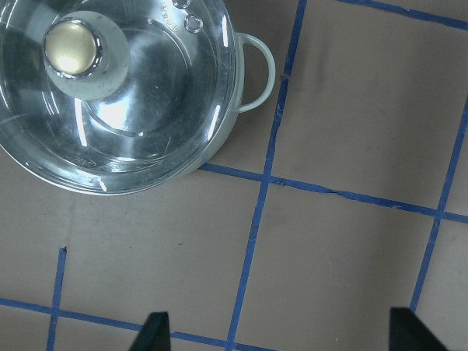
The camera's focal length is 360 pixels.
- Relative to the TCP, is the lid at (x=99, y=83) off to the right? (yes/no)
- No.
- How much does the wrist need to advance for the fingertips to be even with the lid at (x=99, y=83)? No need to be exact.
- 14 centimetres.
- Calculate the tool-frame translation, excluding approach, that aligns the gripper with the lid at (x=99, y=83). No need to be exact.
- Left by 13 centimetres / up by 12 centimetres.
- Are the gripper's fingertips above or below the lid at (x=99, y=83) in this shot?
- Below.
